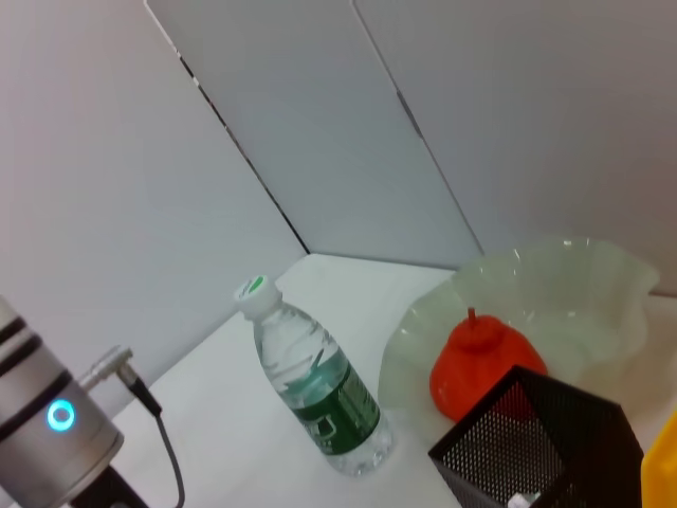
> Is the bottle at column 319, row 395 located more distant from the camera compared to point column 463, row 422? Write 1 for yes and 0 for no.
1
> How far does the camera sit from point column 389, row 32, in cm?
55.1 cm
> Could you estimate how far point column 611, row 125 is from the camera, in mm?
447 mm
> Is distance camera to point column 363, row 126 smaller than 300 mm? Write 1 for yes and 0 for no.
0
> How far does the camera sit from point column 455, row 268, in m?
0.718 m
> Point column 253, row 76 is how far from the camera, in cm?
77.4 cm
